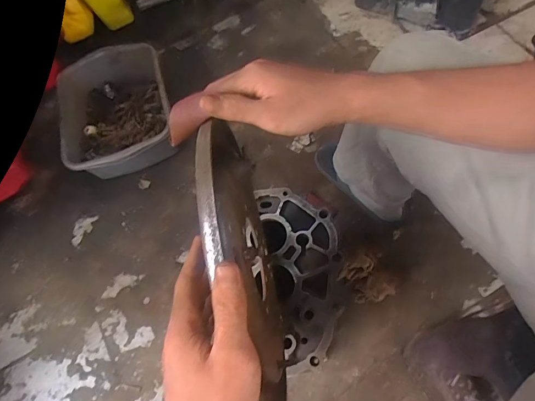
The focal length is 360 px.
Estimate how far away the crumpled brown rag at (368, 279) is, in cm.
73.5
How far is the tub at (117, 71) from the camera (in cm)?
93.1
